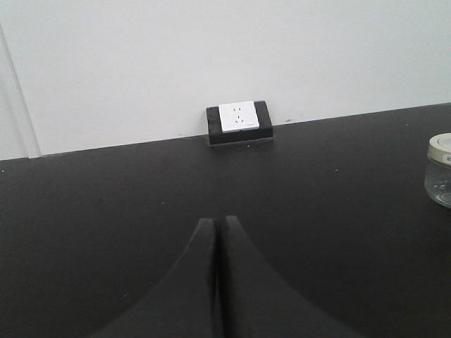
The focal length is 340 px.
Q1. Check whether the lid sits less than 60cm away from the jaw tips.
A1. Yes.

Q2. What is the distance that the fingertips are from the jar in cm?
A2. Straight-line range from the fingertips to the jar: 41.6cm.

